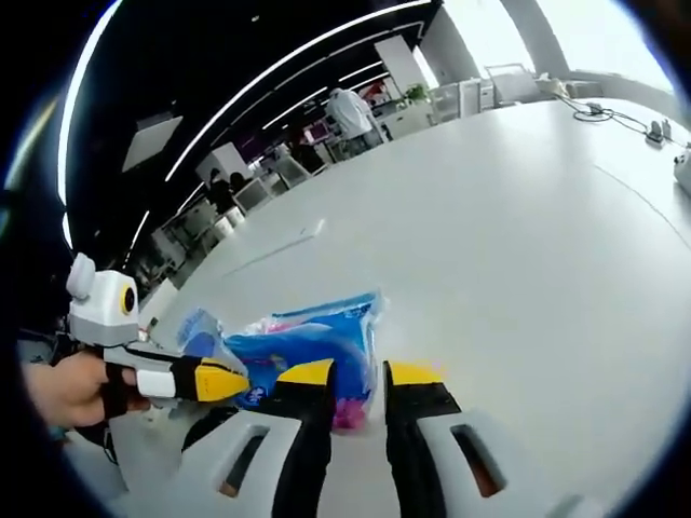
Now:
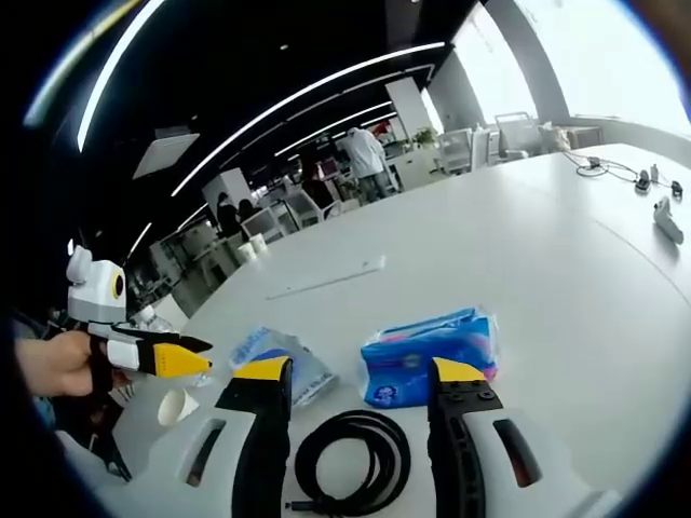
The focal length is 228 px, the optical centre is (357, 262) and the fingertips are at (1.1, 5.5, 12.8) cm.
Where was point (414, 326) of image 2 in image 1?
[304, 312]
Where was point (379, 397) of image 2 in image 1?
[248, 399]
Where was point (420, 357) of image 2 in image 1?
[284, 358]
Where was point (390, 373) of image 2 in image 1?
[263, 373]
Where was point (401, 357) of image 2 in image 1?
[268, 356]
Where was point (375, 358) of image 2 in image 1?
[245, 354]
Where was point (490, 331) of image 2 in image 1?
[363, 333]
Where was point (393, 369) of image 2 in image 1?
[266, 368]
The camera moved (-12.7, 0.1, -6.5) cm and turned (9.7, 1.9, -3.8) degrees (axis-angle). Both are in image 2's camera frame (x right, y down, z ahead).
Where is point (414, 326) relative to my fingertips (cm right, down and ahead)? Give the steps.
Match in image 1: (304, 312)
Lens distortion: small
With the camera's turn undone = (304, 312) rotated by (-9.7, -1.9, 3.8) degrees = (288, 351)
Disparity in x = 288 − 414 = -126 px
Pixels from centre = 288 − 357 = -69 px
Depth = (focal length × move right − pixels from centre × move ahead) ÷ disparity = (228 × (-12.7) − (-69) × (-6.5)) ÷ (-126) = (-2895.6 − 448.5) ÷ (-126) = -3344.1 ÷ (-126) = 26.5 cm
Right of the camera ≈ 7.0 cm
Down from the camera ≈ 7.9 cm
From the fingertips = (right, down, depth) − fingertips = (7.0, 7.9, 26.5) − (1.1, 5.5, 12.8) = (5.9, 2.4, 13.7) cm
Would the fingertips close on that exact spot? no
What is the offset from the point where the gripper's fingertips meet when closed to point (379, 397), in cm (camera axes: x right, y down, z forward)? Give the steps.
Match in image 1: (248, 399)
Lens distortion: too large to triangulate
Depth ≈ 19.5 cm
Right of the camera ≈ 2.2 cm
Down from the camera ≈ 13.3 cm
From the fingertips = (right, down, depth) − fingertips = (2.2, 13.3, 19.5) − (1.1, 5.5, 12.8) = (1.1, 7.8, 6.7) cm
Would the fingertips close on that exact spot? no
